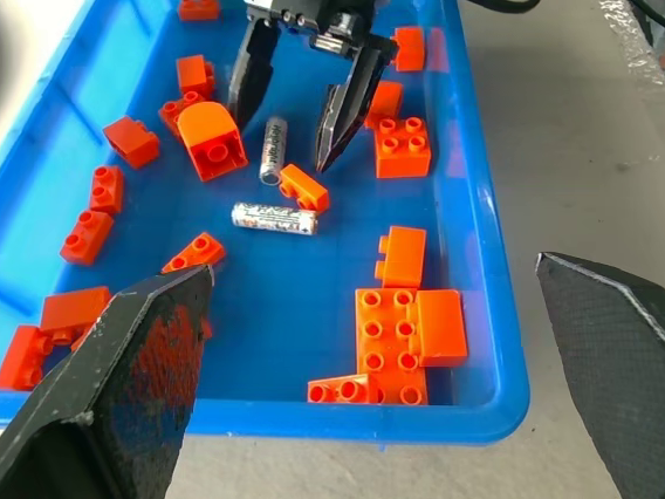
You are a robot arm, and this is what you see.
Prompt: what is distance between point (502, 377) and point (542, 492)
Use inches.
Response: 2.7 in.

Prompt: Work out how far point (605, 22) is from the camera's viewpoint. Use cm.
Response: 34.2 cm.

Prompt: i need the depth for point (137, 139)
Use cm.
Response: 27.0 cm.

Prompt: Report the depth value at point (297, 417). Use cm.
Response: 14.5 cm.

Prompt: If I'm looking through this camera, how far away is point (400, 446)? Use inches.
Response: 7.8 in.

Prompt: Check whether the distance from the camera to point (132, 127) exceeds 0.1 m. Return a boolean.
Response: True

